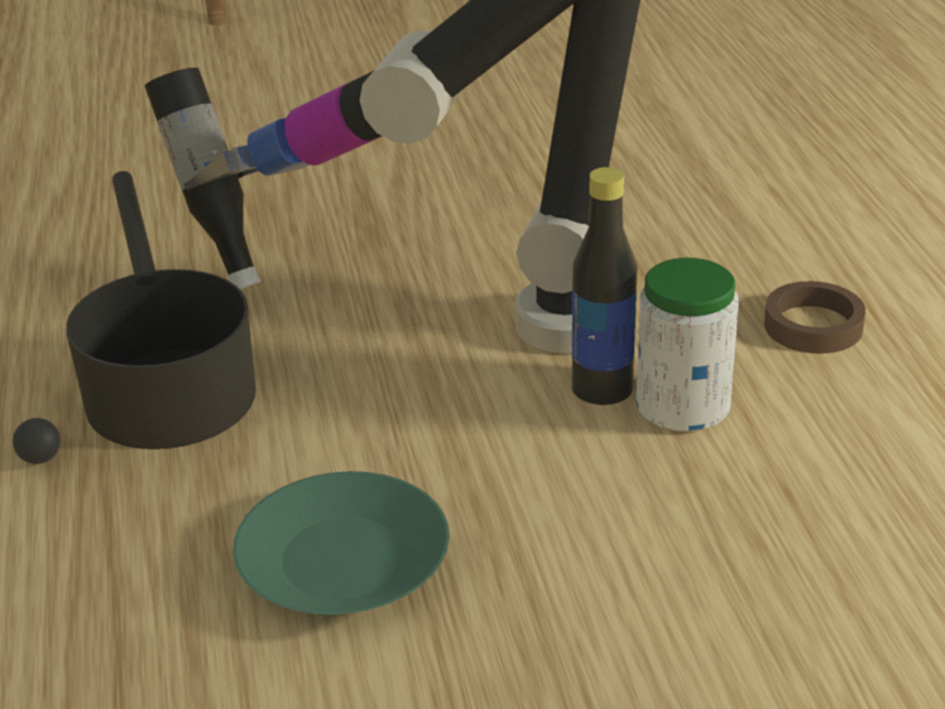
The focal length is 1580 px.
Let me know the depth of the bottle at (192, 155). Estimated at 1.62m.
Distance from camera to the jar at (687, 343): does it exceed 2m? no
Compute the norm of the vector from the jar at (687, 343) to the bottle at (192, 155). Just about 0.56m.
